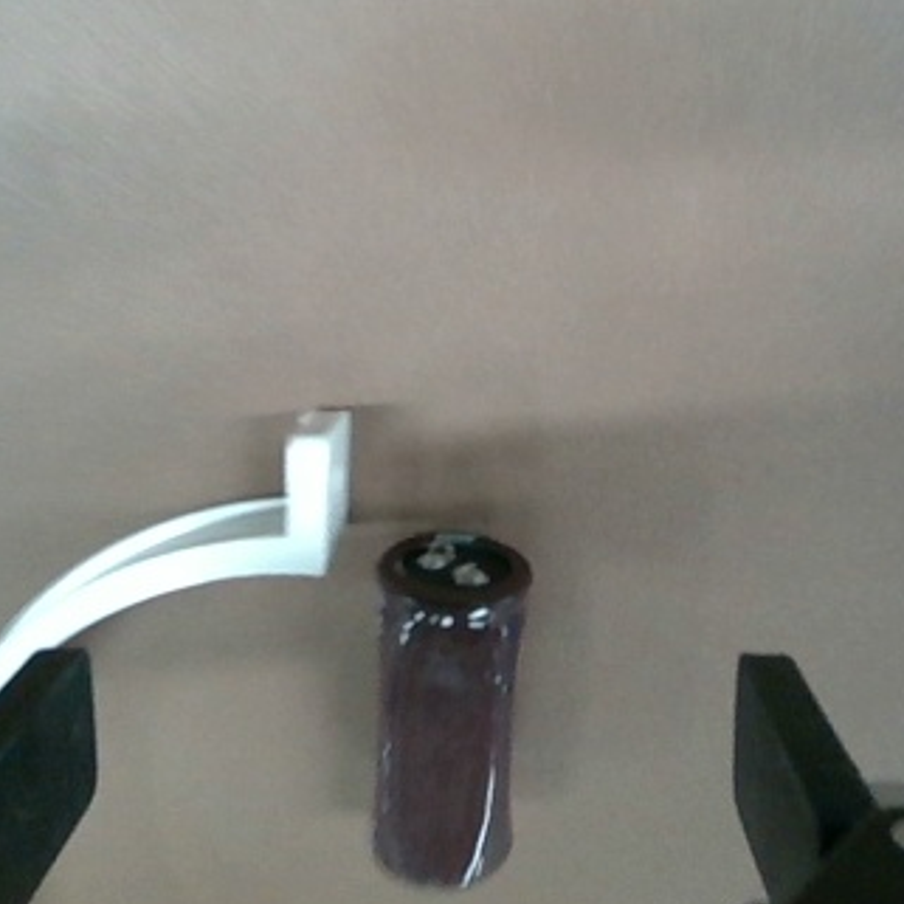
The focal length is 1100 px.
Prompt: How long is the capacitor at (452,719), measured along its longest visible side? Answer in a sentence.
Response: It's 6.7 cm long.

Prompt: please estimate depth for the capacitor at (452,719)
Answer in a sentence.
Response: It's roughly 20.2 cm from the lens.

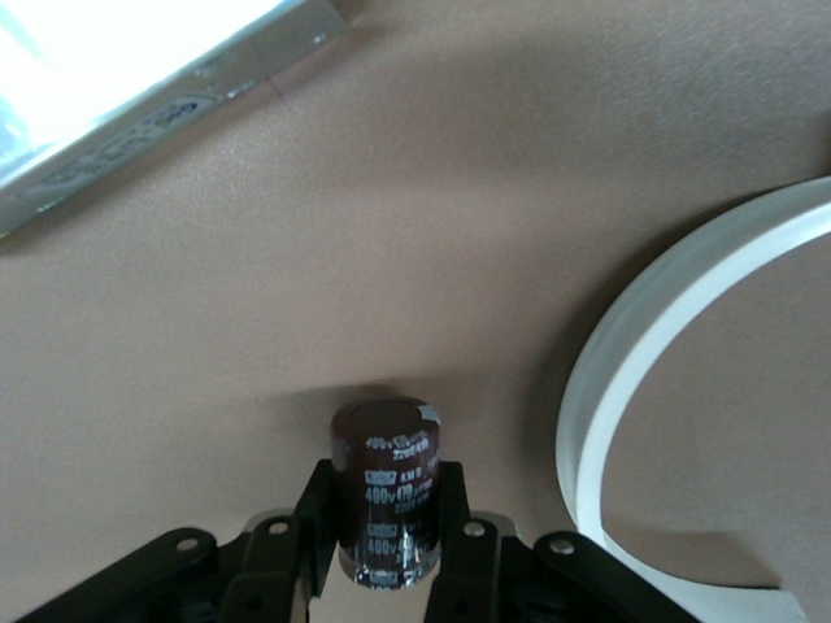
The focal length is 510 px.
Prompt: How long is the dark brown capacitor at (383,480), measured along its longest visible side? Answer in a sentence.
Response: It's 5.1 cm long.

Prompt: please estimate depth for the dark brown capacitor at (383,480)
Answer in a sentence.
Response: It's roughly 12.8 cm from the lens.

